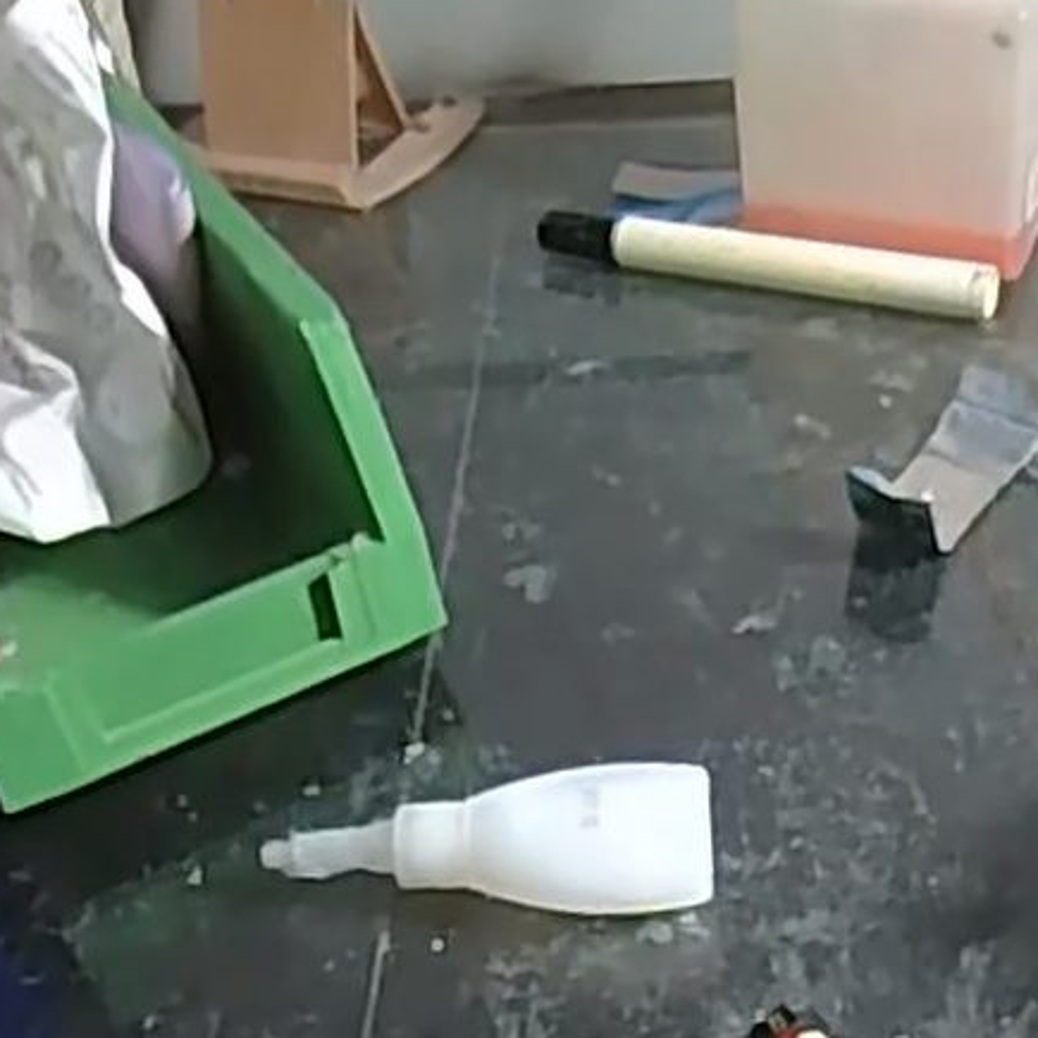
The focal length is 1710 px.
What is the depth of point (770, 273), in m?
0.51
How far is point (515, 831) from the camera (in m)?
0.33
